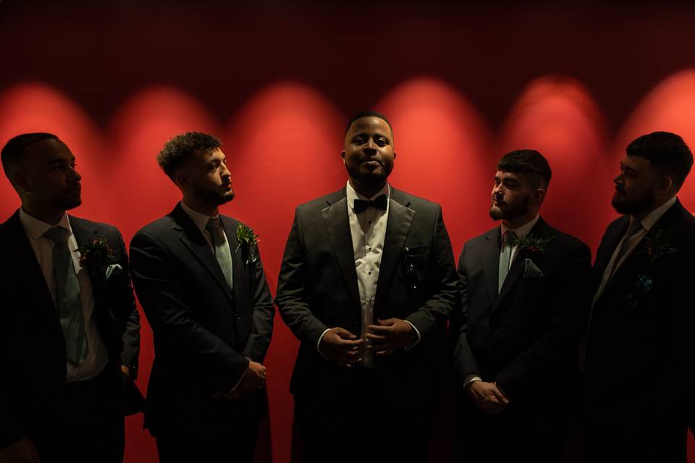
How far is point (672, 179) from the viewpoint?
8.51 ft

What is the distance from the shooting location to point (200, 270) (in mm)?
2615

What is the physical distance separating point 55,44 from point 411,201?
279cm

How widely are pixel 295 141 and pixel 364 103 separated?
22.5 inches

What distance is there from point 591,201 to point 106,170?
140 inches

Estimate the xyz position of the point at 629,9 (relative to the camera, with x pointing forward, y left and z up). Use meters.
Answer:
(3.37, -2.06, 1.62)

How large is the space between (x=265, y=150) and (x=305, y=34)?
89 cm

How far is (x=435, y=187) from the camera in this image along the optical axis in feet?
11.2

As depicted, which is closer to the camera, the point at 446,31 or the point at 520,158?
the point at 520,158

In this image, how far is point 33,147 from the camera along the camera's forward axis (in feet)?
8.06

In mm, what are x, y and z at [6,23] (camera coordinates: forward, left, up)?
(3316, 2445, 1494)

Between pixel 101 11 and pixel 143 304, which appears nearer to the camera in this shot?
pixel 143 304

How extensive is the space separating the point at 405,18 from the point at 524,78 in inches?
38.3

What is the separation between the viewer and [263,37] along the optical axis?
337 centimetres

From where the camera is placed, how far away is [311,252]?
2799 millimetres

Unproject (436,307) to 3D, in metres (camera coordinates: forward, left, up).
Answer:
(2.76, -0.53, -0.45)

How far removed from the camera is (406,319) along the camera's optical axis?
271cm

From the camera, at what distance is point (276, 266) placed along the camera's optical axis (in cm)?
341

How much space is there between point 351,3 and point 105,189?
2.25 m

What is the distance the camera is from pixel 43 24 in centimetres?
332
